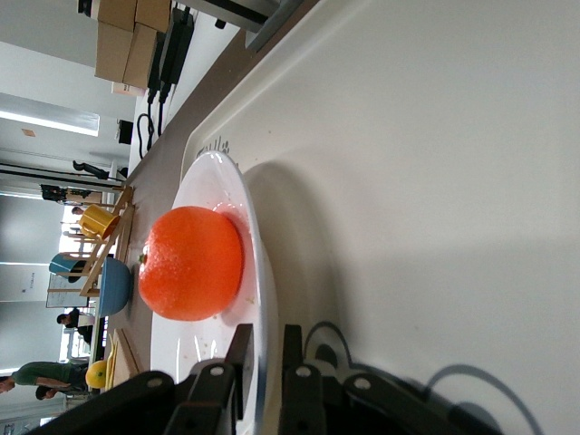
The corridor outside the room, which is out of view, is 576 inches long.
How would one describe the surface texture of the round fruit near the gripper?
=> Its skin appears finely dimpled and slightly shiny.
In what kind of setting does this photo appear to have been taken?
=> The photo appears to have been taken in an indoor workspace with several people in the background.
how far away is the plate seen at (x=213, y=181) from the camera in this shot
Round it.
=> 23 cm
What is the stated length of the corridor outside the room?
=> The corridor is stated to be 576 inches long.
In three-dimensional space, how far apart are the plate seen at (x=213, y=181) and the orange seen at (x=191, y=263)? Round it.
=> 6 cm
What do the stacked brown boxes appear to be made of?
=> Cardboard
